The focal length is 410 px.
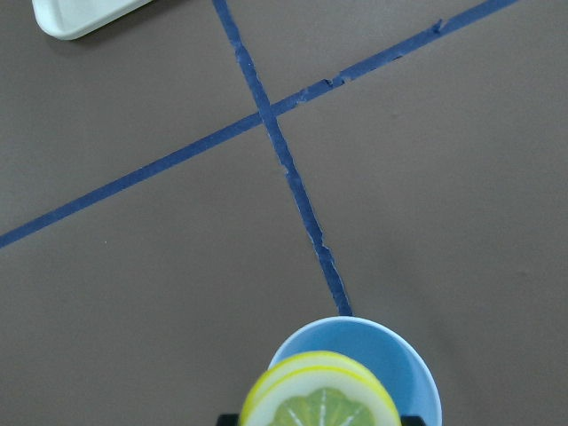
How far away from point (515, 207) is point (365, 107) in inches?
4.49

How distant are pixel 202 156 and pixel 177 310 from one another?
113 millimetres

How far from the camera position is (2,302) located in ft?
1.070

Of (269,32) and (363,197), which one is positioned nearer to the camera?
(363,197)

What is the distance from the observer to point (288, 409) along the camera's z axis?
127mm

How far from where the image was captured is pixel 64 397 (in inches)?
11.91

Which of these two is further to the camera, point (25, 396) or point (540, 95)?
point (25, 396)

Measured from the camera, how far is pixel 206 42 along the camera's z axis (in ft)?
1.042

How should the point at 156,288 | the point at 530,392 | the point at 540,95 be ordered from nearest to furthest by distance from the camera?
the point at 530,392, the point at 540,95, the point at 156,288

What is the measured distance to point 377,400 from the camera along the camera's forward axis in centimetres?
12.7

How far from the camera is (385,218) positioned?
0.268 metres

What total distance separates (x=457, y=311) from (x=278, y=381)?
0.161 m

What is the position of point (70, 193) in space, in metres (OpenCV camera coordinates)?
(-0.170, -0.014, 0.326)

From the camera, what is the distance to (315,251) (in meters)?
0.276

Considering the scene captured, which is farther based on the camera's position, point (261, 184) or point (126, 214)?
point (126, 214)

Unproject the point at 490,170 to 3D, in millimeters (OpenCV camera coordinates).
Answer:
(129, -26, 258)

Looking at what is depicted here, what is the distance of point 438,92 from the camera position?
272 millimetres

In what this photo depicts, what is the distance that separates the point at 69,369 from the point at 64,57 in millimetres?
253

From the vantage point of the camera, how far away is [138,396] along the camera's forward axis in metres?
0.289

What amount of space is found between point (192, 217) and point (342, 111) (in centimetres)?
13.1

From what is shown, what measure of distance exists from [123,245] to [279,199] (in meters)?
0.124

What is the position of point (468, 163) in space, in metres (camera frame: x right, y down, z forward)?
(0.117, -0.031, 0.261)

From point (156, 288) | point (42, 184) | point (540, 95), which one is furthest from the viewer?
point (42, 184)
